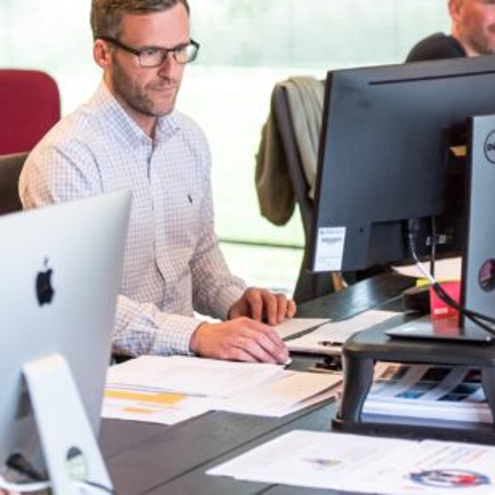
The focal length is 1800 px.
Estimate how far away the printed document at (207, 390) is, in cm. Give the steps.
Edge pixels: (105, 390), (338, 390)
True size ≈ 35.0 cm
Apparent size = 338 - 105 = 233 px
Distance from the camera = focal length · true size / apparent size = 1800 · 35.0 / 233 = 270.4 cm
